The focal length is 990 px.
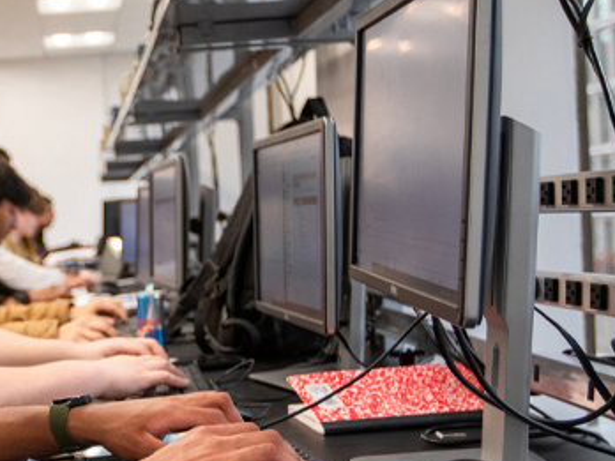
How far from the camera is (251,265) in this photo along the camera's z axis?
2034 mm

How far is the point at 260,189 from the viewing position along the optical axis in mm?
1917

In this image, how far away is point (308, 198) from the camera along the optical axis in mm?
1565

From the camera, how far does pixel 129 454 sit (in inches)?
43.4

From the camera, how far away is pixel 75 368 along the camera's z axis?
4.99 ft

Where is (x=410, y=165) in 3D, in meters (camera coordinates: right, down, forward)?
(0.11, -0.07, 1.12)

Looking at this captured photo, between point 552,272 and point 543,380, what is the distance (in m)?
0.20

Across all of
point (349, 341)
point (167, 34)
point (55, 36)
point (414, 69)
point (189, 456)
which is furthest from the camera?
point (55, 36)

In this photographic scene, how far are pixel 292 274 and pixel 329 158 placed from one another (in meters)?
0.30

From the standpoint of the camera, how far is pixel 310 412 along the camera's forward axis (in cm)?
130

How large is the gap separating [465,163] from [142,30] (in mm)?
8148

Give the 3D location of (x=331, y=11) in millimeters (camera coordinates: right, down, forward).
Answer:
(37, -435, 2000)

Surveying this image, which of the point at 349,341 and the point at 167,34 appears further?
the point at 167,34

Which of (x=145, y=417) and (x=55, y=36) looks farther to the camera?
(x=55, y=36)

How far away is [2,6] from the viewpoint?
724 centimetres

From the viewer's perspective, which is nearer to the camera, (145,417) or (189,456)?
(189,456)

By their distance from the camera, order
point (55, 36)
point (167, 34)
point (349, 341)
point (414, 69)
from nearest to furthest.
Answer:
point (414, 69) → point (349, 341) → point (167, 34) → point (55, 36)

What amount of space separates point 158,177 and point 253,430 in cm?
240

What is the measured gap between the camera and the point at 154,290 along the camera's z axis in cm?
320

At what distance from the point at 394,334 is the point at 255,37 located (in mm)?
787

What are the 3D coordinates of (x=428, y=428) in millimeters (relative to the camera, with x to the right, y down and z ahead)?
(140, 243, 1267)

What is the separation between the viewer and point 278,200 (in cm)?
177

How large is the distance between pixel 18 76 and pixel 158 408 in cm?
945
